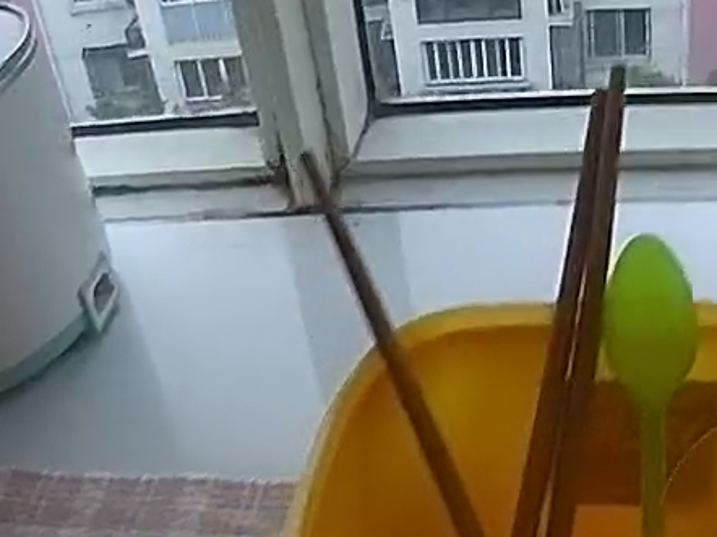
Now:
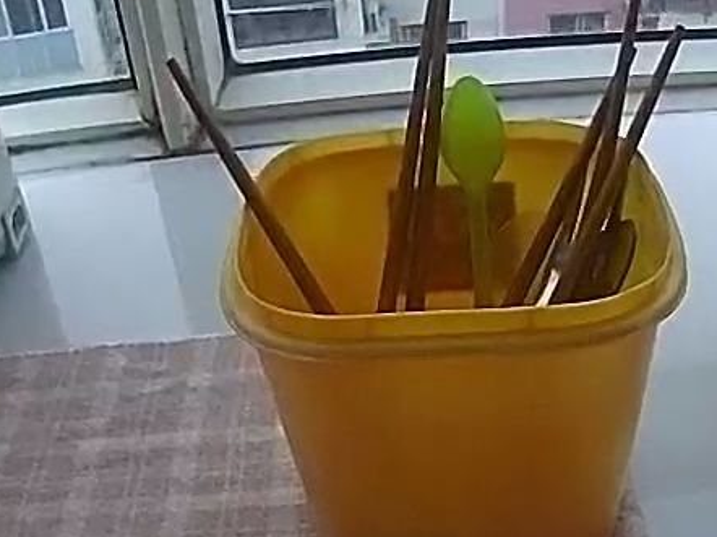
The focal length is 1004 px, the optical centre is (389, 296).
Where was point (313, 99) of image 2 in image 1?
[469, 154]
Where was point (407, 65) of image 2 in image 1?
[576, 124]
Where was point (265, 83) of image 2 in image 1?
[413, 129]
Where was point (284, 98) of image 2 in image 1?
[435, 149]
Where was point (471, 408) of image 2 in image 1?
out of view
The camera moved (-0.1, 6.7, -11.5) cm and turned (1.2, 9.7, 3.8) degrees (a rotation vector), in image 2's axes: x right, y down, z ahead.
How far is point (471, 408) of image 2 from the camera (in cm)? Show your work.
In image 1: out of view, so can't triangulate
Depth ≈ 30.6 cm
